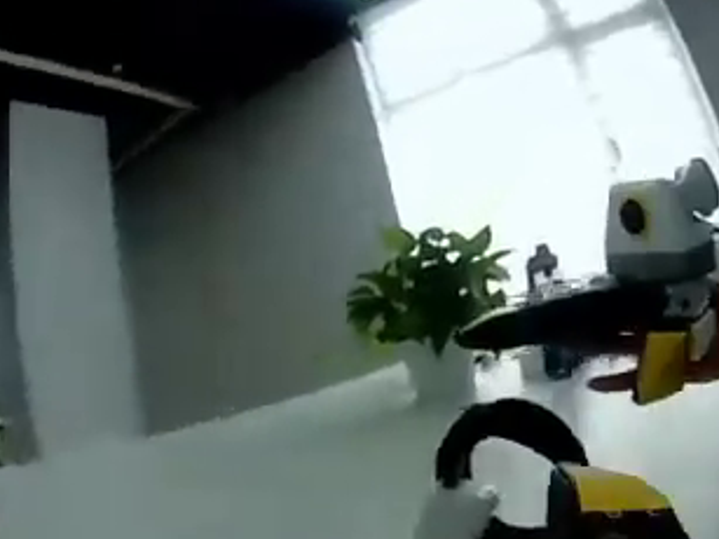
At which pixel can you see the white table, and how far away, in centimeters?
[165, 528], 39.8 centimeters

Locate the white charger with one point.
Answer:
(448, 537)

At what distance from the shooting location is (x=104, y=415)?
262.8 cm

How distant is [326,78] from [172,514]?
9.104ft

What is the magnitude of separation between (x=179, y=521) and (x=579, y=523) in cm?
44.8

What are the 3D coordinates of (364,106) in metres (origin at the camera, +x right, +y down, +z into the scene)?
(0.048, -0.916, 2.717)

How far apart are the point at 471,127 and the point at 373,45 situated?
2.608 ft

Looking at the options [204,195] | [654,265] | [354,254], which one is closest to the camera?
[654,265]

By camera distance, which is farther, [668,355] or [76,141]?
[76,141]

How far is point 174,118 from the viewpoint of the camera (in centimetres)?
328.4

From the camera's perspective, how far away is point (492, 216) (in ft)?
7.81

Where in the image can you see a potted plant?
(429, 305)

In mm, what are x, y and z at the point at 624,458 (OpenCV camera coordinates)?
(261, 177, 402)

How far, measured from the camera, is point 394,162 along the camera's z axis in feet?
8.66

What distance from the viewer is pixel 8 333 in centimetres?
232.6

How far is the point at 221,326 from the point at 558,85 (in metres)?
2.52

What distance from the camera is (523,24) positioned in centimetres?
224.6

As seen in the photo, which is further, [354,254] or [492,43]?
[354,254]

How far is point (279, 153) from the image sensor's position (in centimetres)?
300.1

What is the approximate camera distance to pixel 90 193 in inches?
113.03
